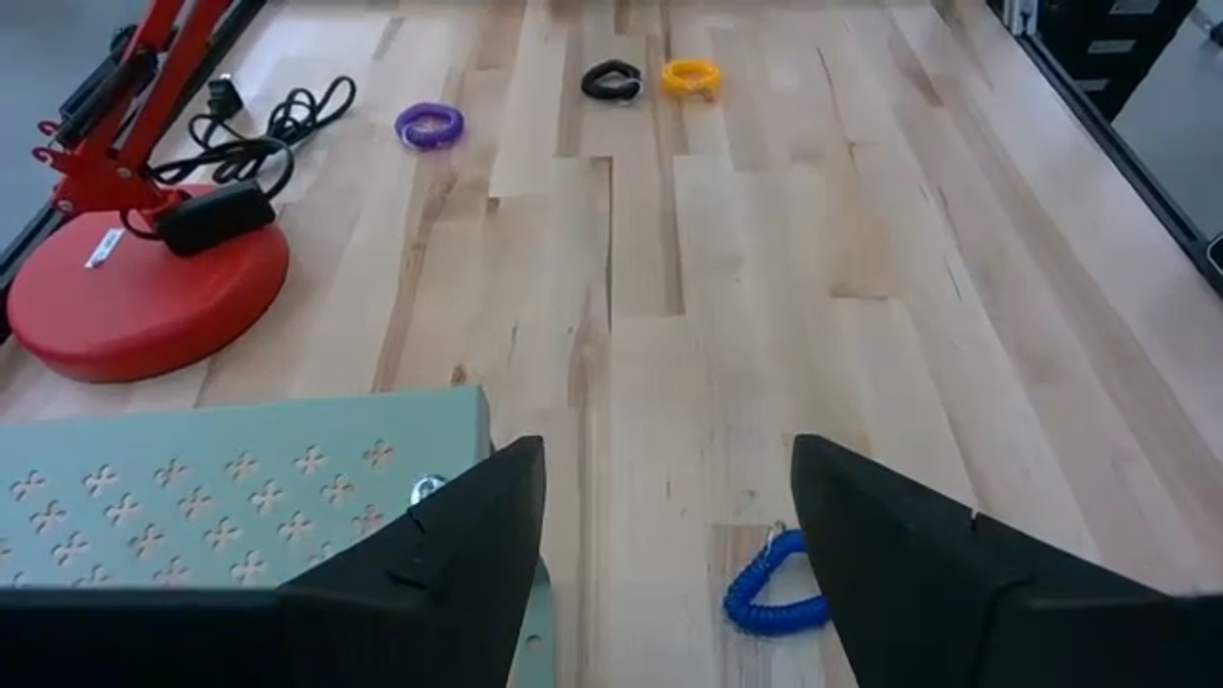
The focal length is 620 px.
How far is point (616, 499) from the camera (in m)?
0.296
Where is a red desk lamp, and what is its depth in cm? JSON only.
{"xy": [150, 279], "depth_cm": 35.6}
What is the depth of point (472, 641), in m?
0.068
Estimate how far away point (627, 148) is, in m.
0.465
